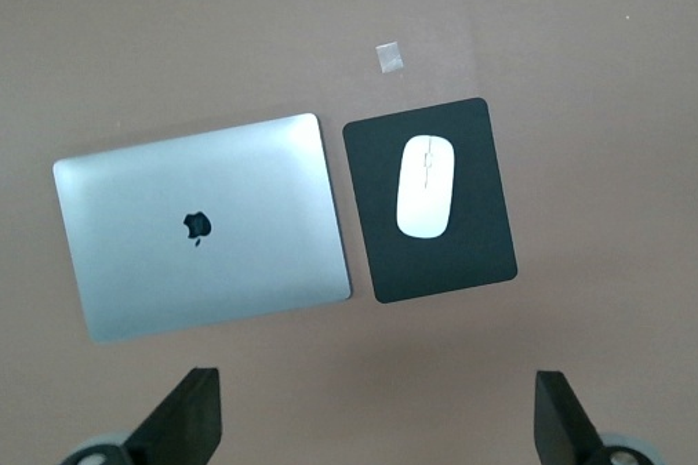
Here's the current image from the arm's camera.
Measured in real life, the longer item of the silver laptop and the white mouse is the silver laptop.
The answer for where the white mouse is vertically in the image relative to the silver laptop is up.
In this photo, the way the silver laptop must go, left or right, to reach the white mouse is right.
